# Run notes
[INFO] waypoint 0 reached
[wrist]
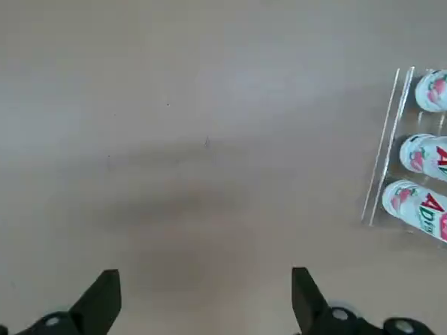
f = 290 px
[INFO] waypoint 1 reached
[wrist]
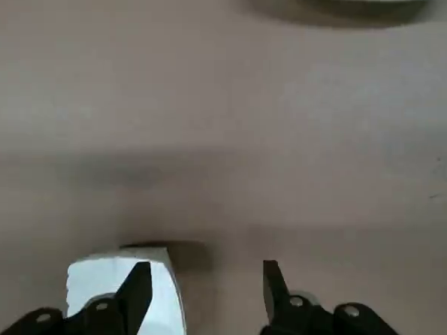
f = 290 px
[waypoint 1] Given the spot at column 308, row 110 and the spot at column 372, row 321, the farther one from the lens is the spot at column 308, row 110.
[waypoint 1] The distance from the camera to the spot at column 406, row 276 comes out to 0.231 metres.
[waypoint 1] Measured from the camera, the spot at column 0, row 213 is 0.257 metres away.
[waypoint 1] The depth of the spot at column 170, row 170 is 0.239 metres.
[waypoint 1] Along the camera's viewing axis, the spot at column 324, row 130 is 0.224 metres out.
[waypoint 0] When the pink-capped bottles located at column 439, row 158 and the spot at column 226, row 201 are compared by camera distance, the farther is the spot at column 226, row 201.
